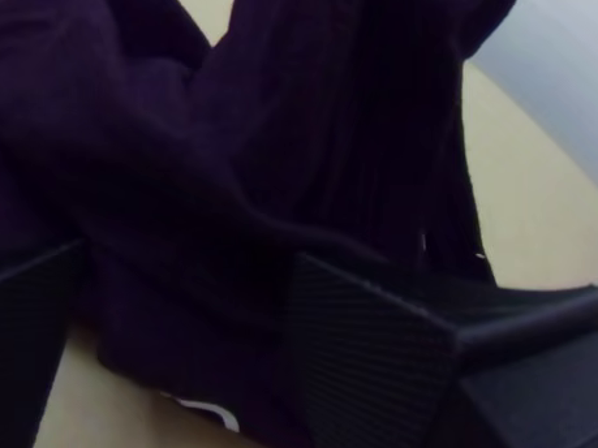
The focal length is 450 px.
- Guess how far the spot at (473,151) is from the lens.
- 0.339 meters
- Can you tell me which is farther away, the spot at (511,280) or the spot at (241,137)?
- the spot at (511,280)
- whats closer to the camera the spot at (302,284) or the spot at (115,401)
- the spot at (302,284)
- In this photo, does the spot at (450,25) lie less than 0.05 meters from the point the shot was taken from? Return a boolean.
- false
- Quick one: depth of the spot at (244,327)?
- 0.122 meters
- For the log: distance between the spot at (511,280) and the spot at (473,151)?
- 0.120 meters
